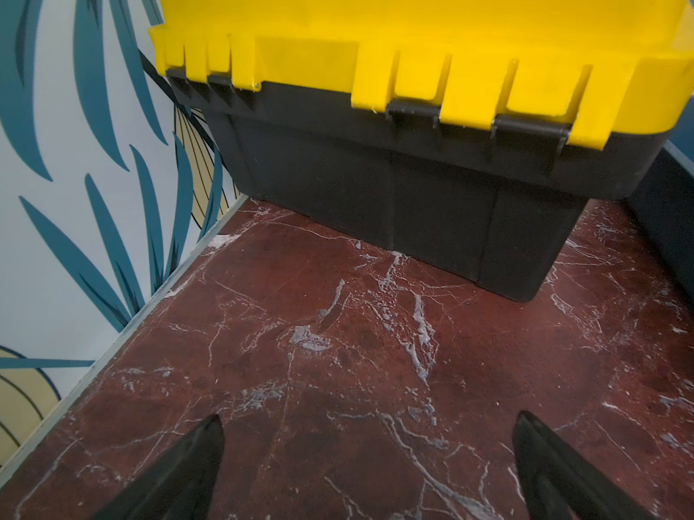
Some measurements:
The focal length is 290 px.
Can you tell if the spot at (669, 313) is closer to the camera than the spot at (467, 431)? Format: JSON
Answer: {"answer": false}
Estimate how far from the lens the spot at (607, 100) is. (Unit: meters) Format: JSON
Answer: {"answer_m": 0.100}
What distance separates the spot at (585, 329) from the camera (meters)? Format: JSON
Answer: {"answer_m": 0.192}
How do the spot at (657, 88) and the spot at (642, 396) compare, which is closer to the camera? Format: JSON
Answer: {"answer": "spot at (657, 88)"}
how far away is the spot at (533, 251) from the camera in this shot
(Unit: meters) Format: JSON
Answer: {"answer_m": 0.173}
